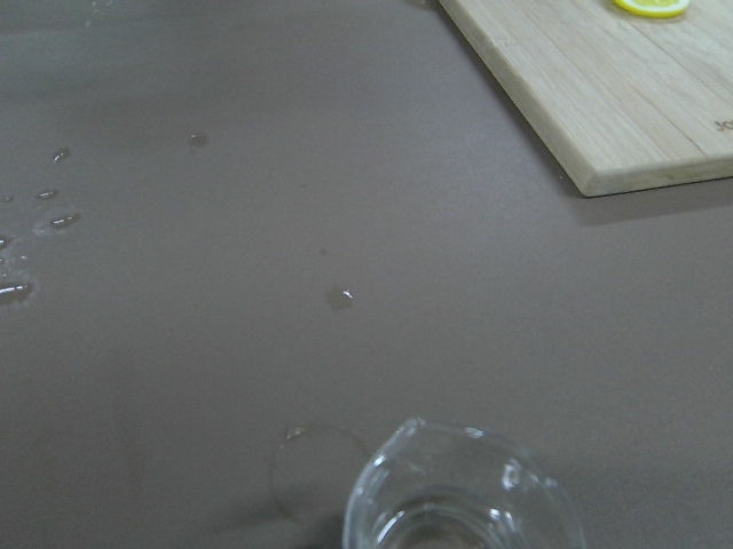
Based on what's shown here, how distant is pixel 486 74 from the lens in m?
0.361

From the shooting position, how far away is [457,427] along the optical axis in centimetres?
19.1

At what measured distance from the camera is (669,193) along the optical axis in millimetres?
278

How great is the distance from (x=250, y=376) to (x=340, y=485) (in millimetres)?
55

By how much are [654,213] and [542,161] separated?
0.064m

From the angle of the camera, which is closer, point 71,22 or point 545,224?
point 545,224

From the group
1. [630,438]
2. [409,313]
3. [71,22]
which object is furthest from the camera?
[71,22]

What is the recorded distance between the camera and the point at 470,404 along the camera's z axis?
19.7 cm

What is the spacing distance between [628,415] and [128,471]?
0.587 feet

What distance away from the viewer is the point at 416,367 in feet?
0.683

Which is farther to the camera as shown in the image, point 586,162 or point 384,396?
point 586,162

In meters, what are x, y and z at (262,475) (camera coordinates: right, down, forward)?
(-0.036, 0.069, 0.180)

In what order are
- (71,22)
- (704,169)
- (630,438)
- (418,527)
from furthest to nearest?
(71,22), (704,169), (630,438), (418,527)

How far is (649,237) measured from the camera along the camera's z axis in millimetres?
257

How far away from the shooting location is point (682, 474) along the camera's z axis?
18.0cm

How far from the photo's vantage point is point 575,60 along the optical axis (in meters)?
0.341

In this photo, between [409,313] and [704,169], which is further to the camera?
[704,169]

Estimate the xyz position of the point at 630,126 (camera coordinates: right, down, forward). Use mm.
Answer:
(144, -80, 290)

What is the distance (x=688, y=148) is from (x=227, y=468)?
271 millimetres

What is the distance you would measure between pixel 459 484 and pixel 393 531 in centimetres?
2.6

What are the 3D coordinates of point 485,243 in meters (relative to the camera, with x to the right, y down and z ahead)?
(0.056, -0.014, 0.254)

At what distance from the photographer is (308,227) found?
0.261m

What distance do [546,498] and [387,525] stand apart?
55 mm
